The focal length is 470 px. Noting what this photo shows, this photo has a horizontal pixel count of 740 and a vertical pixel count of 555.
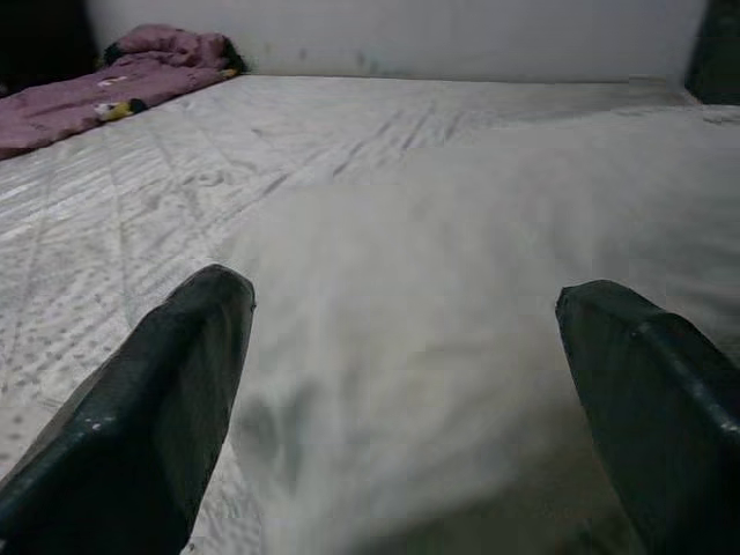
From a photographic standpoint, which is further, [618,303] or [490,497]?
[490,497]

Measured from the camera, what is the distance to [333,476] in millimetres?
185

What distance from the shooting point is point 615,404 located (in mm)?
82

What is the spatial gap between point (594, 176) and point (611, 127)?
99mm

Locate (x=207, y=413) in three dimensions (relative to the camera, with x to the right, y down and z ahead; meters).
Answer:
(-0.026, 0.023, 0.076)

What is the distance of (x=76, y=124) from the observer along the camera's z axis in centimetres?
103.4

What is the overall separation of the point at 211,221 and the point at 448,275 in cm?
48.3

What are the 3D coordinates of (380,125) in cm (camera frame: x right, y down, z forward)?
(2.1, -30.6, 98.3)

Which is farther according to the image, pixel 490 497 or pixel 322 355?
pixel 322 355

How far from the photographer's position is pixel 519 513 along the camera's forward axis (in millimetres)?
179

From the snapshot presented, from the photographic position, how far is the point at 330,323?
230 mm

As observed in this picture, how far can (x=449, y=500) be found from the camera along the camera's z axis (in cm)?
16.6

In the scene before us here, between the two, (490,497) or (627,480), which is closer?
(627,480)

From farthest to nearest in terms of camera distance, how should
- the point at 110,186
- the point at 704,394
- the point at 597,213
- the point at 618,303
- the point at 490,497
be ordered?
the point at 110,186, the point at 597,213, the point at 490,497, the point at 618,303, the point at 704,394

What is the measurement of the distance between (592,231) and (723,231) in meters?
0.088

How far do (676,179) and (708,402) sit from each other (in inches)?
11.52

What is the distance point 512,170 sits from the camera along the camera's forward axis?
1.006 feet

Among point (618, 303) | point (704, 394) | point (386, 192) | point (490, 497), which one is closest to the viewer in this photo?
point (704, 394)

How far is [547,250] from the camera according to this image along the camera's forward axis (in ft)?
0.799

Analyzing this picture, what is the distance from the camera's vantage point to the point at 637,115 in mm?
397

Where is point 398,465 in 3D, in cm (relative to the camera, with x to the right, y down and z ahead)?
(1.0, 7.1, 17.3)

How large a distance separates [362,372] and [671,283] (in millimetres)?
169

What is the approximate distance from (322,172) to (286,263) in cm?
50.6
